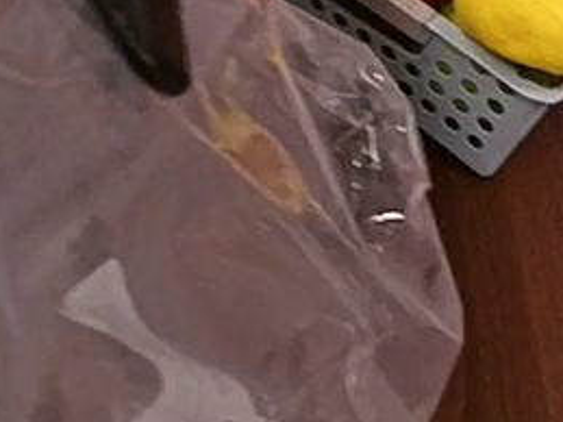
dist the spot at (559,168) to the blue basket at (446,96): 9 centimetres.
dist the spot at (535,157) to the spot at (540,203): 3 centimetres.
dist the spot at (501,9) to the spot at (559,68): 3 centimetres.
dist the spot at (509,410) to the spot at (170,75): 27 centimetres.
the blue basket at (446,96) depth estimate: 35 centimetres.
